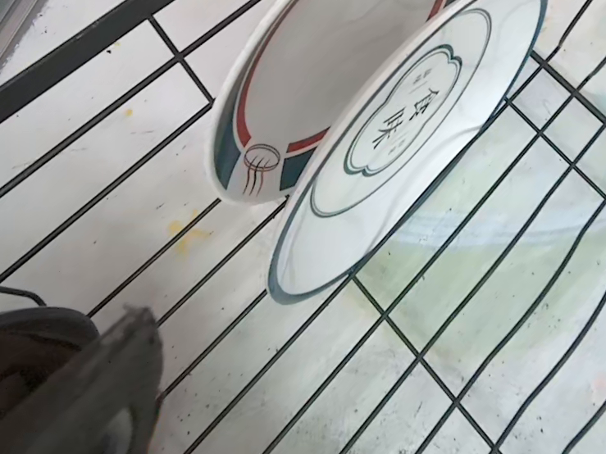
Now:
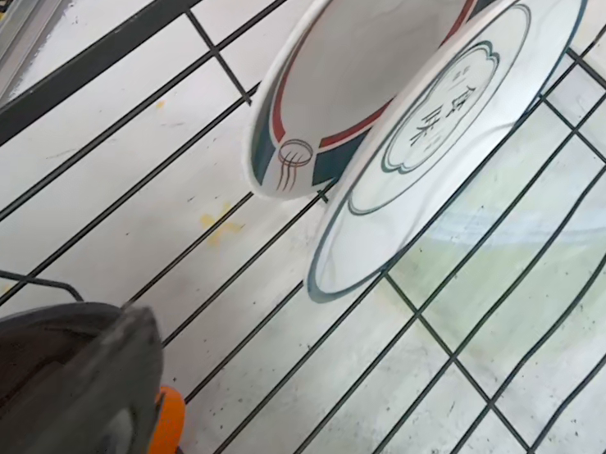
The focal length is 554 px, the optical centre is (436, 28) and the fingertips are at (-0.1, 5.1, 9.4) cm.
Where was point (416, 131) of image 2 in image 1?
[378, 133]
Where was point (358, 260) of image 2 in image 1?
[324, 262]
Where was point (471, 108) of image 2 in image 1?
[435, 111]
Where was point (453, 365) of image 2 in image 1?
[420, 365]
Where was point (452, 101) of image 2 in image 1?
[414, 104]
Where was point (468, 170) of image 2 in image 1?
[435, 172]
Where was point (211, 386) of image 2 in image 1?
[179, 392]
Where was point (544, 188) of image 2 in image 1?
[510, 189]
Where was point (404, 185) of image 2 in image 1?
[370, 188]
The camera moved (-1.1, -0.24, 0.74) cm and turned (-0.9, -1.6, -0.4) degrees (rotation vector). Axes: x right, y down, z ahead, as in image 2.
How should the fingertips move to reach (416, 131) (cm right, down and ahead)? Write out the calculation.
In image 1: (378, 133)
Lens distortion: small
Without the rotation = (378, 133) rotated by (0.9, 1.6, 0.4) degrees = (393, 123)
Disparity in x = 393 - 416 = -23 px
Pixels from centre = 393 - 436 = -43 px
Depth = (focal length · move right - pixels from centre · move ahead) / disparity = (554 · (-1.1) - (-43) · 0.74) / (-23) = (-609.4 - (-31.82)) / (-23) = -577.58 / (-23) = 25.1 cm
Right of the camera ≈ -0.9 cm
Down from the camera ≈ 4.4 cm
Offset = (right, down, depth) - fingertips = (-0.9, 4.4, 25.1) - (-0.1, 5.1, 9.4) = (-0.8, -0.7, 15.7) cm
Between the fingers? no
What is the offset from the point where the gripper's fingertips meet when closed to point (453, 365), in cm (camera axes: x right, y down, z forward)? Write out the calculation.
In image 1: (420, 365)
Lens distortion: small
Without the rotation = (420, 365) rotated by (0.9, 1.6, 0.4) degrees = (433, 353)
Disparity in x = 433 - 453 = -20 px
Pixels from centre = 433 - 436 = -3 px
Depth = (focal length · move right - pixels from centre · move ahead) / disparity = (554 · (-1.1) - (-3) · 0.74) / (-20) = (-609.4 - (-2.22)) / (-20) = -607.18 / (-20) = 30.4 cm
Right of the camera ≈ 1.0 cm
Down from the camera ≈ 17.3 cm
Offset = (right, down, depth) - fingertips = (1.0, 17.3, 30.4) - (-0.1, 5.1, 9.4) = (1.1, 12.2, 21.0) cm
Between the fingers? no
